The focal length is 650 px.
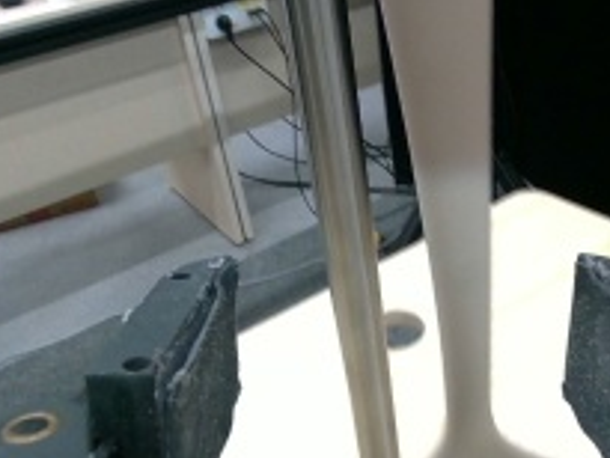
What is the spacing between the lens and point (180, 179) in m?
2.165

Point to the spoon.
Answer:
[441, 212]

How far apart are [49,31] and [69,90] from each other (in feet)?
1.715

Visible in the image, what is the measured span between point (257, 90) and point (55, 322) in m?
0.808

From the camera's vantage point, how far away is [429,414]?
17.50 inches

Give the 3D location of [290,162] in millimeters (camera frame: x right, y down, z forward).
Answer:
(-47, -232, 2273)

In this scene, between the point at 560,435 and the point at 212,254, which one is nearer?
the point at 560,435

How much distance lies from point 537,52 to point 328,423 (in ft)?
3.403

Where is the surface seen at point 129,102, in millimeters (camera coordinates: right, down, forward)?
(-418, -303, 1595)

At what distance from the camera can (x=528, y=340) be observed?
473 millimetres

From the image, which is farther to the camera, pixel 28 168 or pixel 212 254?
pixel 212 254

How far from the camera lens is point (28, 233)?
219.1cm

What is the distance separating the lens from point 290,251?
1.852m

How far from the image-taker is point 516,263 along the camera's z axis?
1.817ft

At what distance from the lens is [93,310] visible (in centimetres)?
175.1

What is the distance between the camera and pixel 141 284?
6.015 feet

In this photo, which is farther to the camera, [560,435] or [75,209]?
[75,209]

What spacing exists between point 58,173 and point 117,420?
63.39 inches
